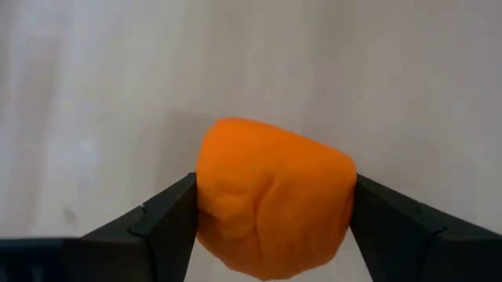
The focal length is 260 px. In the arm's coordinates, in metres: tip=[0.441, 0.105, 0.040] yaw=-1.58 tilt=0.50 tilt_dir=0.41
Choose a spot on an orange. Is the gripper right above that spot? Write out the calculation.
Orange: at (276, 179)
Spot straight below the gripper: (274, 182)
Gap right in the image ≈ 0.004 m
Gap up in the image ≈ 0.003 m
Image right, in the arm's axes = (cos(yaw), sin(yaw)) = (cos(-1.58), sin(-1.58)) = (-0.009, -1.000)
Image up, in the arm's axes = (-sin(yaw), cos(yaw)) = (1.000, -0.009)
Move = gap right × image right + gap up × image up = 0.004 × (-0.009, -1.000) + 0.003 × (1.000, -0.009) = (0.003, -0.004) m
Goal = tip + move = (0.441, 0.105) + (0.003, -0.004) = (0.444, 0.101) m
Distance to move = √(0.003² + (-0.004)²) = 0.005 m
Lined up (within 0.02 m)? 0.005 < 0.02, so yes
